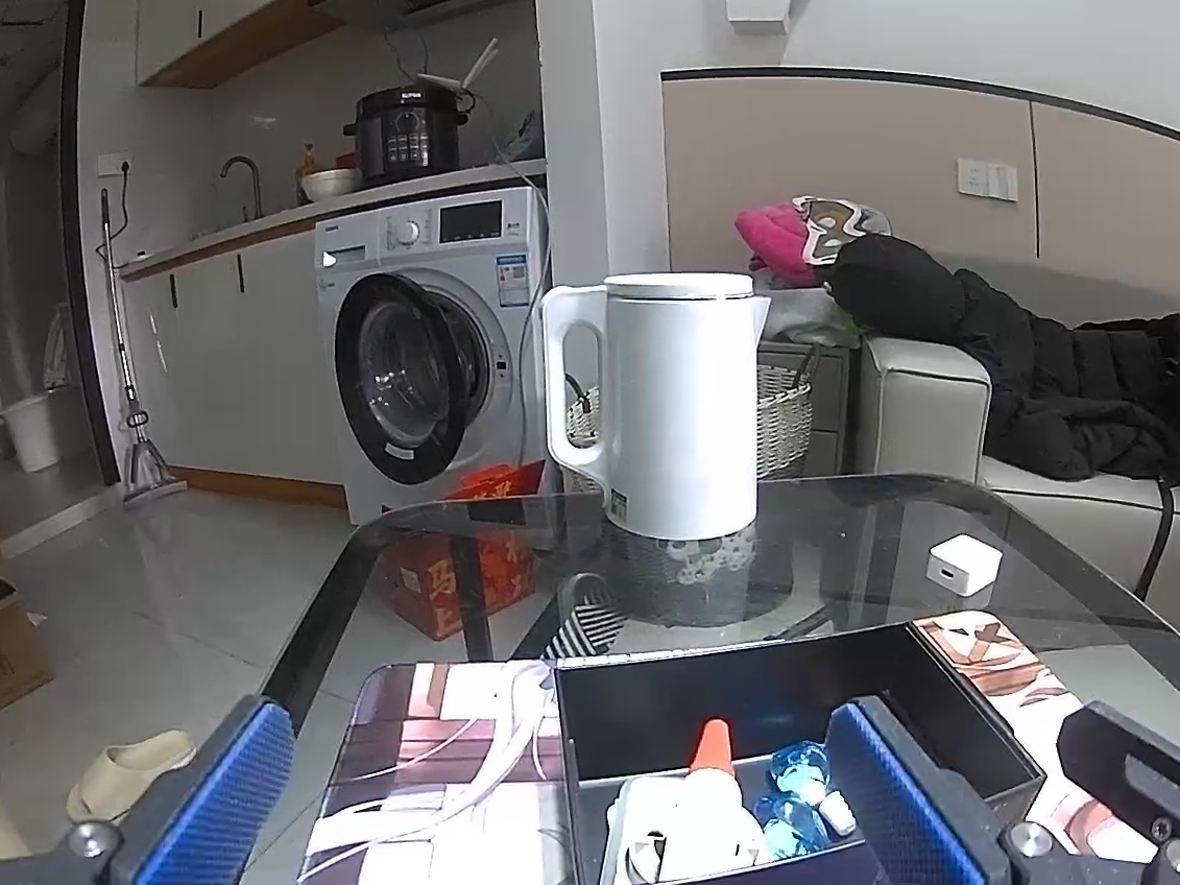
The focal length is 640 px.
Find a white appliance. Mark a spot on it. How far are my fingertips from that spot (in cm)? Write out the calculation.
Where the fingertips would meet: pixel (559, 681), depth ≈ 13.1 cm
White appliance: pixel (671, 458), depth ≈ 54.4 cm
Ahead = object depth - fingertip depth = 54.4 - 13.1 = 41.3 cm
Right of the fingertips ≈ 9.5 cm
Down from the fingertips ≈ -8.3 cm
Total distance = √(ahead² + right² + down²) = √(41.3² + 9.5² + (-8.3)²) = 43.2 cm
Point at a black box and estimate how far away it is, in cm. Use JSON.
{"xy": [630, 717], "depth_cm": 28.4}
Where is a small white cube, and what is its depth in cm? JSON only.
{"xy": [961, 561], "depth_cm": 43.6}
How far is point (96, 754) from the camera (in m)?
0.87
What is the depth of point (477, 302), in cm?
131.6
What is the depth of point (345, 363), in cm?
147.4
